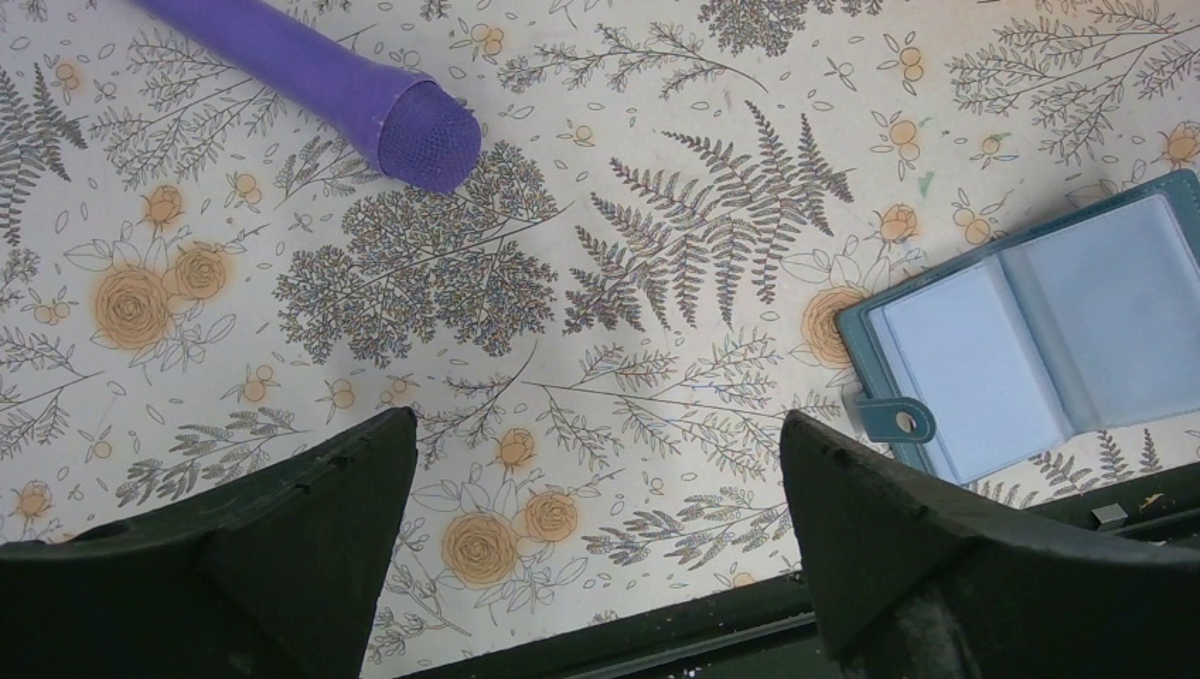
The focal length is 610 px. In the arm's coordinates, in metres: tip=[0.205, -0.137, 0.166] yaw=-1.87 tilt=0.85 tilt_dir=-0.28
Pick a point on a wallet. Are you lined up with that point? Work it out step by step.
Wallet: pixel (1026, 347)
Going straight down, the gripper lands at: (606, 377)
Error right in the picture: about 0.199 m
Error up in the picture: about 0.015 m
Picture right, in the arm's axes = (cos(yaw), sin(yaw)) = (cos(-1.87), sin(-1.87)) = (-0.295, -0.956)
Picture up, in the arm's axes = (-sin(yaw), cos(yaw)) = (0.956, -0.295)
Move = error right * picture right + error up * picture up = 0.199 * (-0.295, -0.956) + 0.015 * (0.956, -0.295) = (-0.044, -0.195) m
Target = tip + move = (0.205, -0.137) + (-0.044, -0.195) = (0.161, -0.332) m
Length of the move = sqrt((-0.044)^2 + (-0.195)^2) = 0.200 m
Lined up (within 0.02 m)? 0.200 >= 0.02, so no
